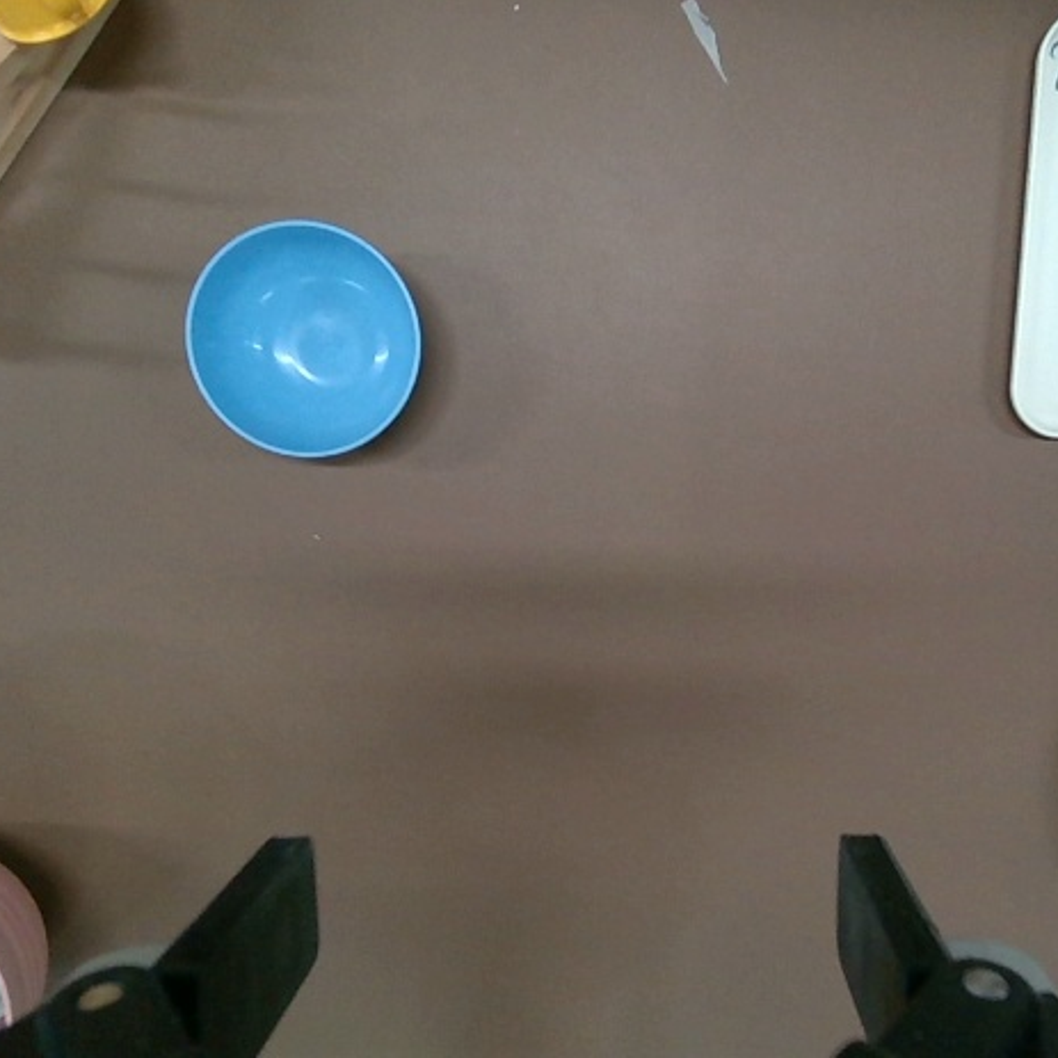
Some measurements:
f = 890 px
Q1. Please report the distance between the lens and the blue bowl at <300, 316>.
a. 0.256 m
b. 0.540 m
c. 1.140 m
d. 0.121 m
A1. b. 0.540 m

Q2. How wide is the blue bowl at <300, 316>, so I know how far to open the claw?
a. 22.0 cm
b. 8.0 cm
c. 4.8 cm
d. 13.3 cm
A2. d. 13.3 cm

